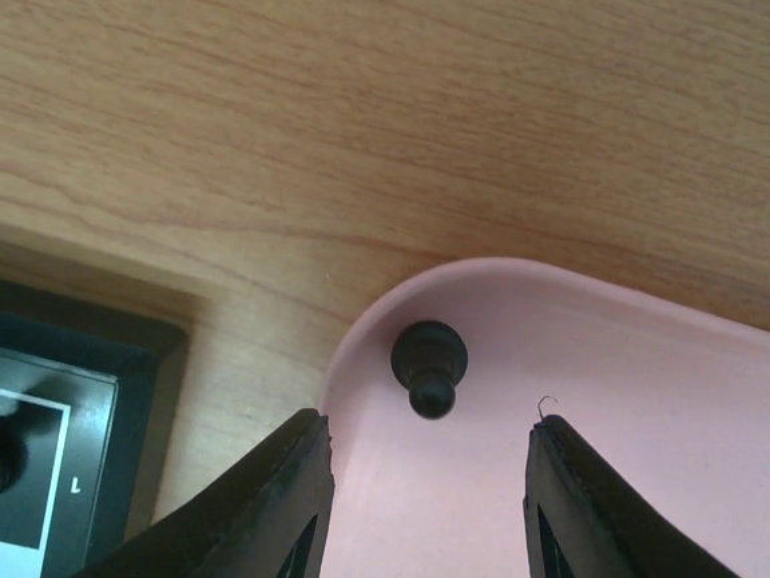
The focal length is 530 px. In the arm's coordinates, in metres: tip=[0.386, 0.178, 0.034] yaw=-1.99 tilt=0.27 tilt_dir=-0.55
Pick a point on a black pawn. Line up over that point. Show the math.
Black pawn: at (429, 352)
Where the gripper would land: (431, 396)
Offset right in the picture ≈ -0.001 m
Offset up in the picture ≈ 0.014 m
Picture right, in the arm's axes = (cos(yaw), sin(yaw)) = (cos(-1.99), sin(-1.99)) = (-0.407, -0.913)
Picture up, in the arm's axes = (-sin(yaw), cos(yaw)) = (0.913, -0.407)
Move = offset right × picture right + offset up × picture up = -0.001 × (-0.407, -0.913) + 0.014 × (0.913, -0.407) = (0.013, -0.005) m
Target = tip + move = (0.386, 0.178) + (0.013, -0.005) = (0.399, 0.173) m
Distance to move = √(0.013² + (-0.005)²) = 0.014 m
Already lined up (within 0.02 m)? 0.014 < 0.02, so yes
